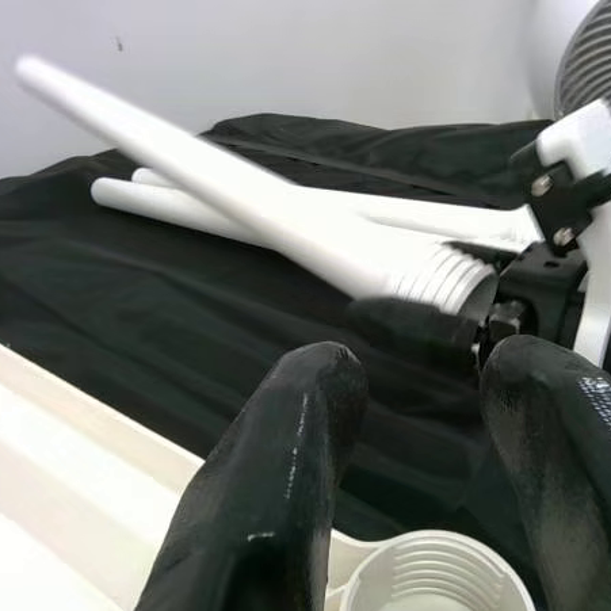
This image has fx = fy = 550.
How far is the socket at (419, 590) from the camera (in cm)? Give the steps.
Real span ≈ 5.9 cm
Edges: (342, 590), (526, 590)
Span in pixels = 526 − 342 = 184 px
Distance from the camera = focal length × real span ÷ span in pixels = 550 × 5.9 ÷ 184 = 17.6 cm
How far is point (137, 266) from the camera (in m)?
0.39
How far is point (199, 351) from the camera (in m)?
0.32
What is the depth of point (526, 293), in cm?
20.6
